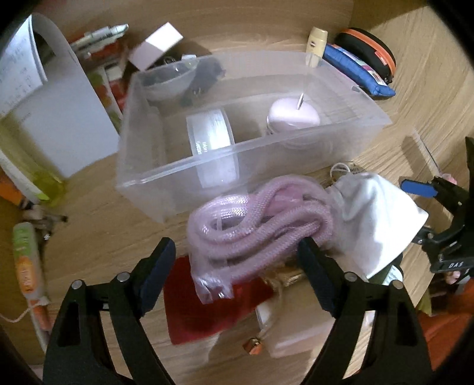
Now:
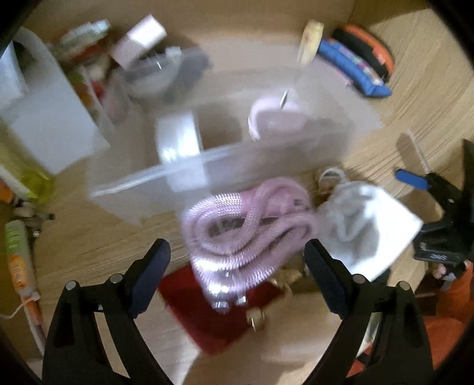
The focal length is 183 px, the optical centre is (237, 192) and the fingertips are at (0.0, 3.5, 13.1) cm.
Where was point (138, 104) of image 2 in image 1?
[156, 107]
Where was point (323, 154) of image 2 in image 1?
[338, 149]
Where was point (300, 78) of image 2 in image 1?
[310, 81]
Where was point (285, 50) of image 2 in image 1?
[293, 56]
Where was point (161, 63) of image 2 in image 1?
[179, 68]
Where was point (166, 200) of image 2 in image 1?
[193, 195]
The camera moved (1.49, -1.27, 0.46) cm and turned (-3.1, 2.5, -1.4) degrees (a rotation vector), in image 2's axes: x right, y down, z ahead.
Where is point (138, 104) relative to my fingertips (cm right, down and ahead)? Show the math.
Same point in image 1: (156, 107)
Lens distortion: too large to triangulate
Depth: about 19.5 cm
Right of the camera: about -13.1 cm
Down from the camera: about -11.7 cm
Offset = (right, down, depth) - fingertips = (-13.1, -11.7, 19.5) - (0.0, 3.5, 13.1) = (-13.1, -15.2, 6.4) cm
If I closed now, would that point be between the fingertips? no
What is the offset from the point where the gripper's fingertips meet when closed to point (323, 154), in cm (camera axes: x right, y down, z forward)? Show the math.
Same point in image 1: (338, 149)
Lens distortion: too large to triangulate
Depth: about 16.1 cm
Right of the camera: about 8.4 cm
Down from the camera: about -3.7 cm
Offset = (right, down, depth) - fingertips = (8.4, -3.7, 16.1) - (0.0, 3.5, 13.1) = (8.4, -7.2, 3.0) cm
If I closed now, would that point be between the fingertips? no
